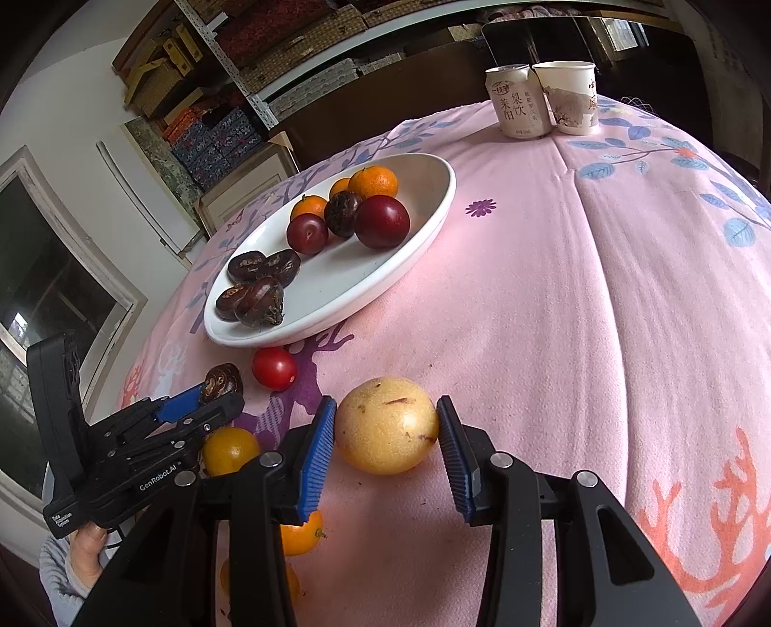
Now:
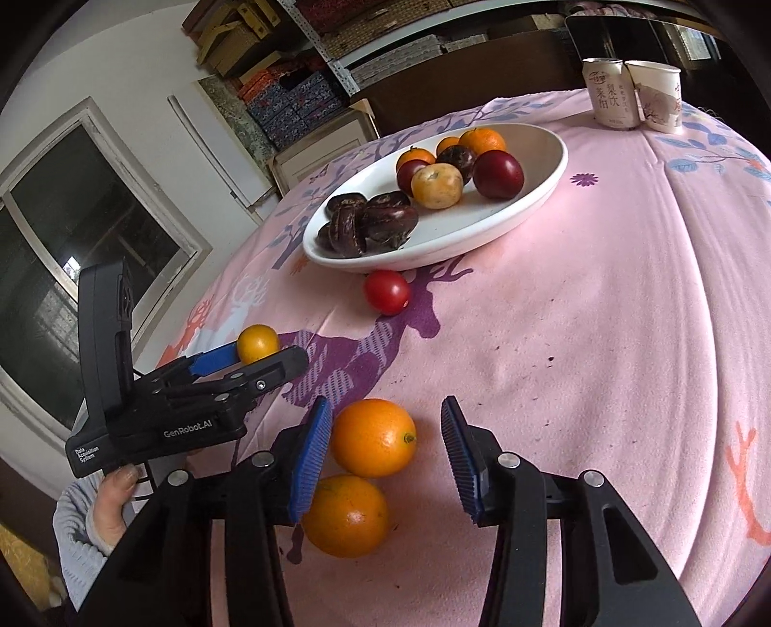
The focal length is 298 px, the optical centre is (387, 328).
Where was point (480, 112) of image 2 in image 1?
[385, 139]
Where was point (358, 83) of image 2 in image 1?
[276, 115]
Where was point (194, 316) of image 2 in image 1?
[129, 384]
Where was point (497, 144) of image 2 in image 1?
[386, 182]
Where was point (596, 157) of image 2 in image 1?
[498, 178]
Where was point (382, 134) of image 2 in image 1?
[300, 167]
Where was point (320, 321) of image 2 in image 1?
hidden
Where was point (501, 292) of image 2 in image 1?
[380, 359]
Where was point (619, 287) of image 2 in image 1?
[508, 340]
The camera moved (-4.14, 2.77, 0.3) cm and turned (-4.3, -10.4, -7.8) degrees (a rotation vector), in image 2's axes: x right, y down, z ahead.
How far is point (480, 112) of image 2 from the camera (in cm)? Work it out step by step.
In image 1: (385, 139)
Lens distortion: too large to triangulate
Estimated depth ≈ 38.9 cm
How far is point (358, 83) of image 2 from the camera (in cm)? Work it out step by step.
In image 1: (276, 115)
Lens distortion: too large to triangulate
Estimated depth ≈ 94.8 cm
